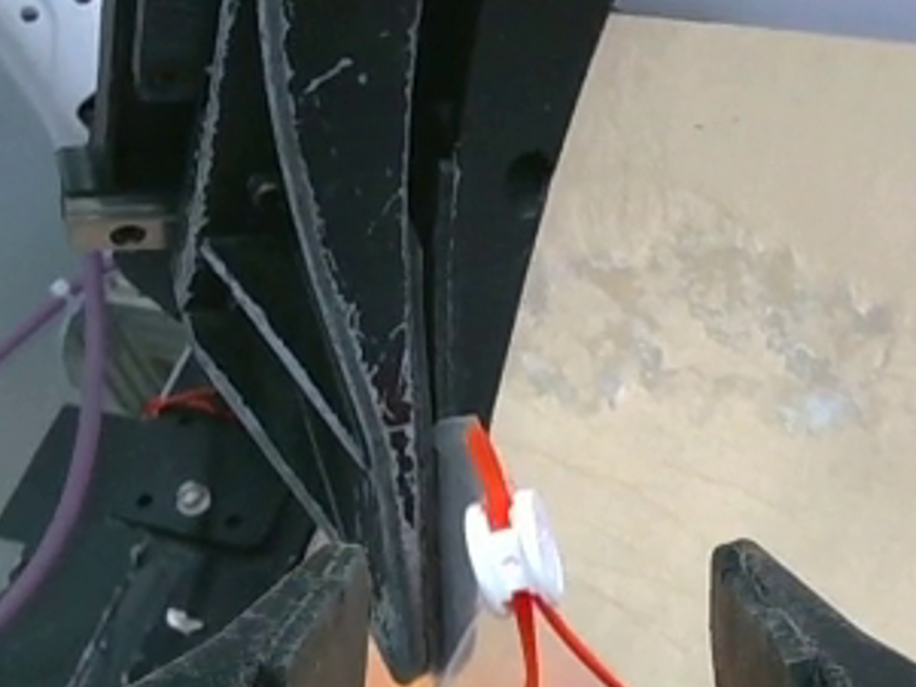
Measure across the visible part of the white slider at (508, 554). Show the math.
Actual span ≈ 1.1 cm
Edge pixels: (474, 563), (556, 543)
Apparent span = sqrt((556 - 474)^2 + (563 - 543)^2) = 84 px
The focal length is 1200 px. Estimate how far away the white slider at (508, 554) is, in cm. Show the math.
Depth = focal length * actual span / apparent span = 1200 * 1.1 / 84 = 15.7 cm
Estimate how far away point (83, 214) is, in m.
0.199
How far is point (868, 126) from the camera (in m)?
0.572
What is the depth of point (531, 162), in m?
0.174
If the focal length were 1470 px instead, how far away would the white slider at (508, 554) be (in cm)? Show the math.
Depth = focal length * actual span / apparent span = 1470 * 1.1 / 84 = 19.3 cm
